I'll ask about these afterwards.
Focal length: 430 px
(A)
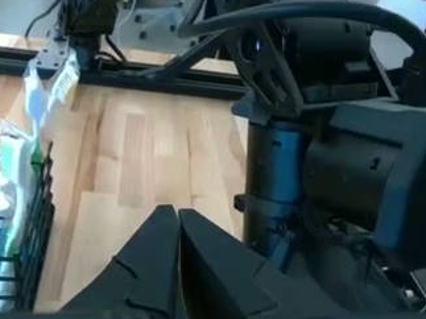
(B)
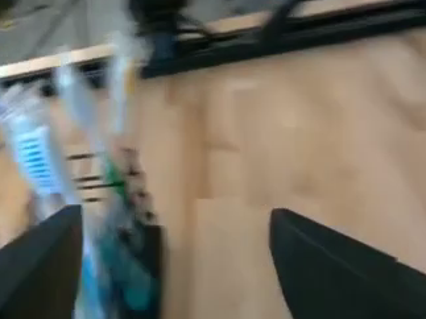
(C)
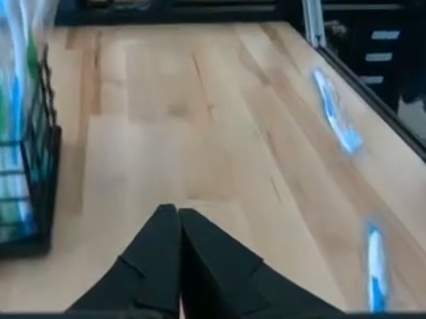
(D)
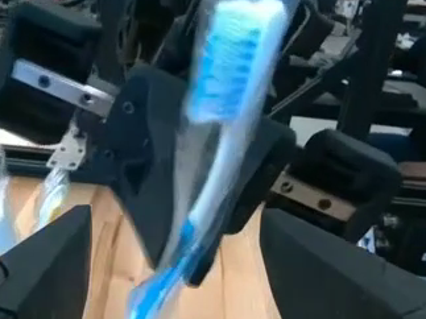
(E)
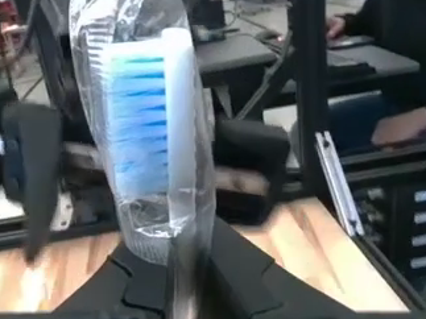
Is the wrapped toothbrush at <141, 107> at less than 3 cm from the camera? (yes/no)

no

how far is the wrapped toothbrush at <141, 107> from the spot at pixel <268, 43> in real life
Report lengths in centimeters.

102.5 cm

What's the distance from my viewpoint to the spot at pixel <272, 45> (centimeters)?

102.8 cm

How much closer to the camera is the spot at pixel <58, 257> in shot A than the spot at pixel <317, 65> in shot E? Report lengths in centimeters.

17.0 cm

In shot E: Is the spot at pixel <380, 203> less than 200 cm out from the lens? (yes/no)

yes

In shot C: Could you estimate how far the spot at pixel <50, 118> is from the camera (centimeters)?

37.2 cm

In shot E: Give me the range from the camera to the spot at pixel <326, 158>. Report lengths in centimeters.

63.2 cm

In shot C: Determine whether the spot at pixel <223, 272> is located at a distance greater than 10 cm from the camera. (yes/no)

no

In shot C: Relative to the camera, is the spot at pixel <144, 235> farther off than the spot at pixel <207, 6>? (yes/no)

no

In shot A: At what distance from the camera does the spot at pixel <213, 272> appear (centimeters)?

7.5 cm

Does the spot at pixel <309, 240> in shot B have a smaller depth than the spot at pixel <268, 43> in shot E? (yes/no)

yes

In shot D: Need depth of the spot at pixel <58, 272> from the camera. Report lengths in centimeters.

7.4 cm

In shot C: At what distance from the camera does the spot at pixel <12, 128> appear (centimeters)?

25.7 cm

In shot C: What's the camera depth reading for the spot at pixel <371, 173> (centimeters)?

42.8 cm

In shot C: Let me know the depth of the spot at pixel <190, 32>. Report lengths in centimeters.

67.5 cm

